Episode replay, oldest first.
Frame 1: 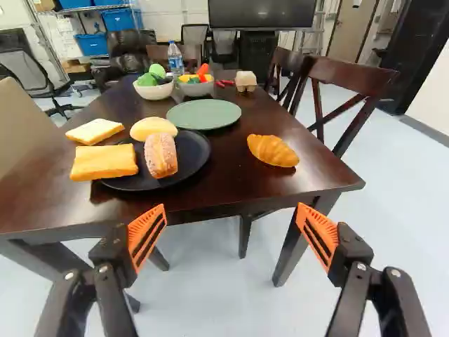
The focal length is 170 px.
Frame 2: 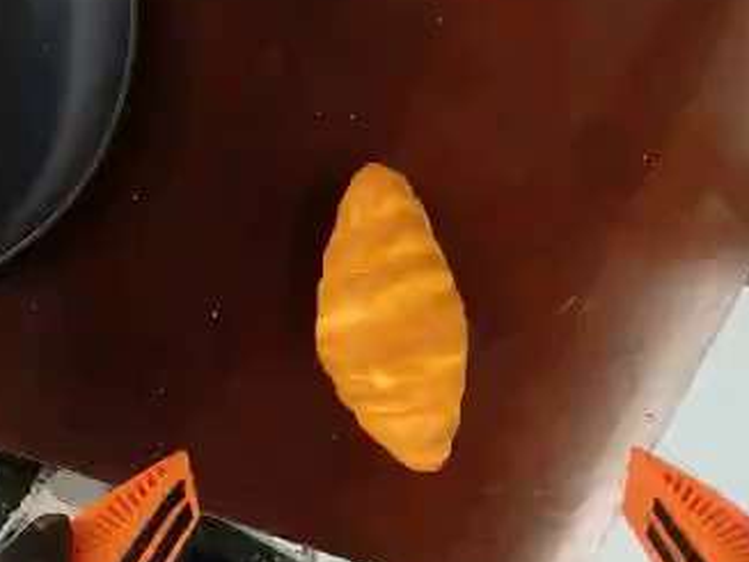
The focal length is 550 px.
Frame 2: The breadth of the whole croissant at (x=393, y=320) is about 7 centimetres.
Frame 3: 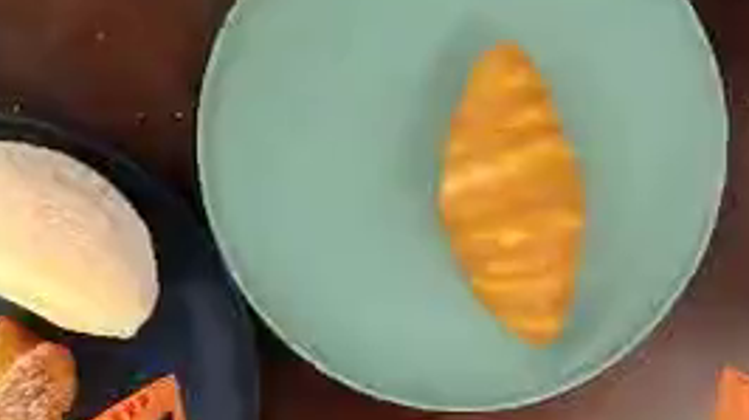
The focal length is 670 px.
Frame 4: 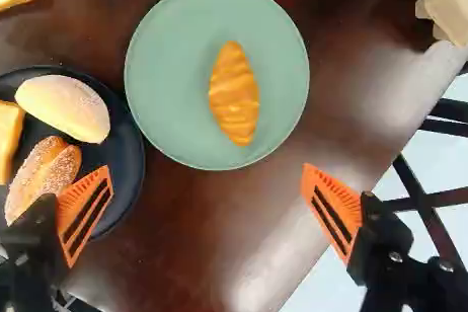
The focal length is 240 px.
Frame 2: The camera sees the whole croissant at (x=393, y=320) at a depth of 23 centimetres.
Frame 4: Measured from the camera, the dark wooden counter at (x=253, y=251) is 38 centimetres away.
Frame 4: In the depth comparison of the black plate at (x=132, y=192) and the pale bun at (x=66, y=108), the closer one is the pale bun.
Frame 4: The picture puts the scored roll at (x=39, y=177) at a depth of 29 centimetres.
